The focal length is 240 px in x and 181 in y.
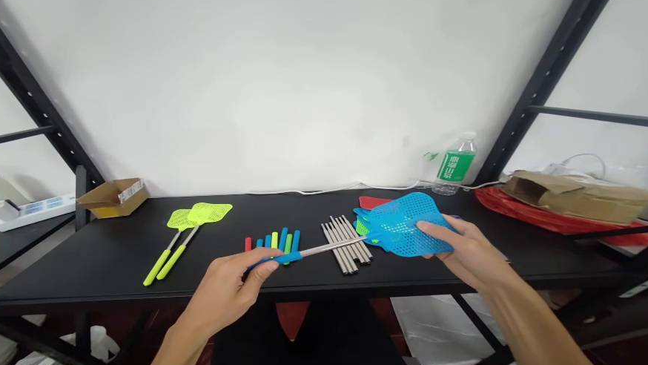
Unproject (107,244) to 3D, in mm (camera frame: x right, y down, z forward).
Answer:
(-480, 181, 463)

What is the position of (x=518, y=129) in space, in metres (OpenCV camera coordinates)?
(0.501, -0.183, 0.695)

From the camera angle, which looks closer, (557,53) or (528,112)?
(557,53)

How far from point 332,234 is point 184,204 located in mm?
449

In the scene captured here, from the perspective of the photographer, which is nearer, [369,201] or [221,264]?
[221,264]

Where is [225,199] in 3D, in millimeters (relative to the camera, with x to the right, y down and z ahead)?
(-304, 68, 689)

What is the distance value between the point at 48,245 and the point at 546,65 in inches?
48.29

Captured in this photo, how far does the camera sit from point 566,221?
56.0 cm

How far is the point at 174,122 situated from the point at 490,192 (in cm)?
87.9

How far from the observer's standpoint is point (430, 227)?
31.4cm

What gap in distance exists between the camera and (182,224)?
1.757 ft

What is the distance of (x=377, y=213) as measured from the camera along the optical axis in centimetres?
33.7

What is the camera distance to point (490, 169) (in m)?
0.775

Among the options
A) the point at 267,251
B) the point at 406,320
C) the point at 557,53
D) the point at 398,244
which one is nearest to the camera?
the point at 267,251

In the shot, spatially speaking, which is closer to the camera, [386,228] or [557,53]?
[386,228]

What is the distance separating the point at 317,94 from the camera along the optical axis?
0.620 m

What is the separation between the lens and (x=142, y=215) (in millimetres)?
581

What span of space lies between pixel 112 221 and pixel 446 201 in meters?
0.943

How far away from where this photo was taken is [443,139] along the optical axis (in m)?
0.722

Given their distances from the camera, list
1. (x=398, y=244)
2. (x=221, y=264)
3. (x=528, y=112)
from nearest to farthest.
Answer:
(x=221, y=264), (x=398, y=244), (x=528, y=112)

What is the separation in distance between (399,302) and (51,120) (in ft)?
4.815

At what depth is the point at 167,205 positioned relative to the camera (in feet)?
2.074

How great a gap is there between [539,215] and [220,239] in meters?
0.707
